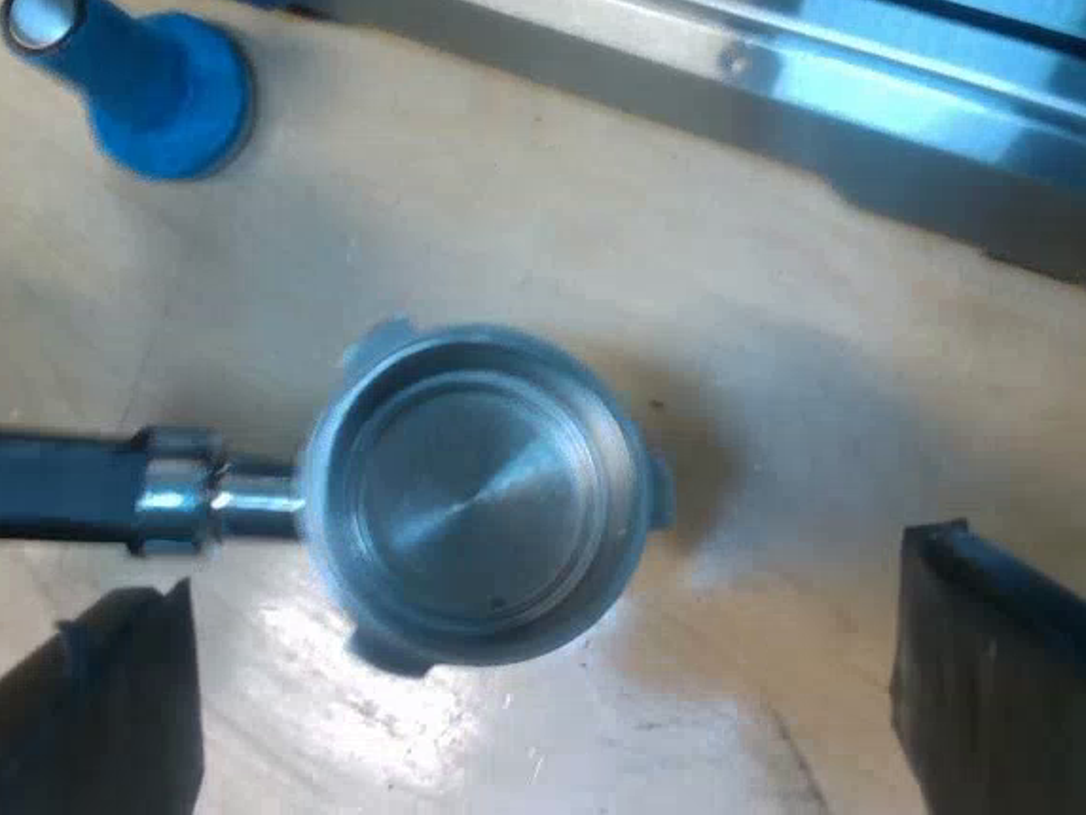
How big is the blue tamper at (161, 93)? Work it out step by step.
Real span ≈ 7.2 cm
Endpoints: (4, 39), (253, 126)
Span in pixels = √((253 − 4)² + (126 − 39)²) = 264 px
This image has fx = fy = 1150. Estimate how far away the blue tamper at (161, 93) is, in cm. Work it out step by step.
Distance from the camera = focal length × real span / span in pixels = 1150 × 7.2 / 264 = 31.4 cm
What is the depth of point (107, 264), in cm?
35.5
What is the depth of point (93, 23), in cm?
28.8
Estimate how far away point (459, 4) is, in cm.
28.1
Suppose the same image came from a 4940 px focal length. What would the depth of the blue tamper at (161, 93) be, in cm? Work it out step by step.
Distance from the camera = focal length × real span / span in pixels = 4940 × 7.2 / 264 = 134.7 cm
